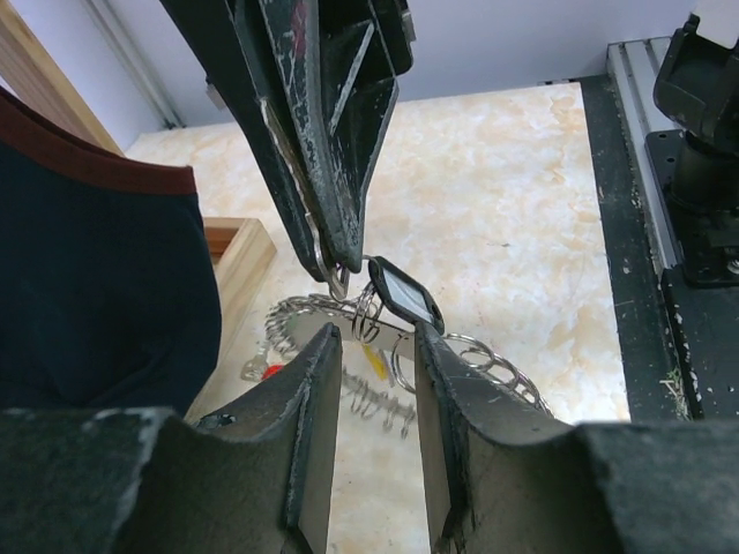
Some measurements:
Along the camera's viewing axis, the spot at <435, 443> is 86 mm out.
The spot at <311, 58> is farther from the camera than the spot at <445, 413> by 26 mm.
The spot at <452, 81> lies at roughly 671 mm from the camera.
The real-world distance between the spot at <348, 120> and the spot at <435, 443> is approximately 104 mm.
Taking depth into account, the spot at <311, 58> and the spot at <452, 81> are 627 mm apart.
